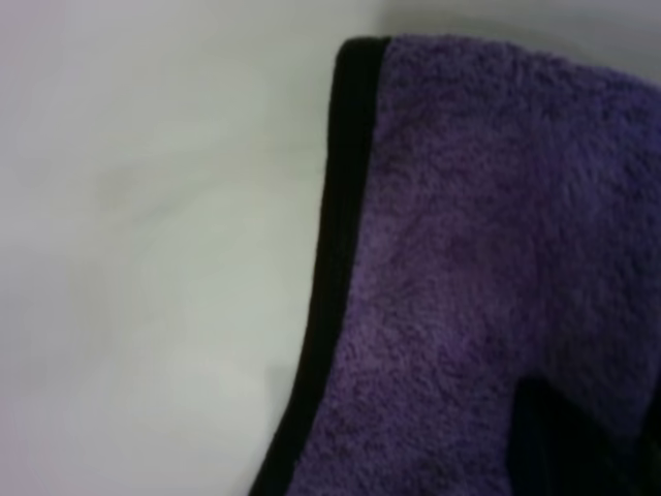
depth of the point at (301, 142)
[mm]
127 mm

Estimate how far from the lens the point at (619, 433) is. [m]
0.114 m

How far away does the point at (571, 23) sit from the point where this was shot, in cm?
11.4 cm

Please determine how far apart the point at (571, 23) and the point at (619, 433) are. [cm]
7.4 cm

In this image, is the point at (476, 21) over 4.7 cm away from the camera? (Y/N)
Y

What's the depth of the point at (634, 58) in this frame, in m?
0.114 m

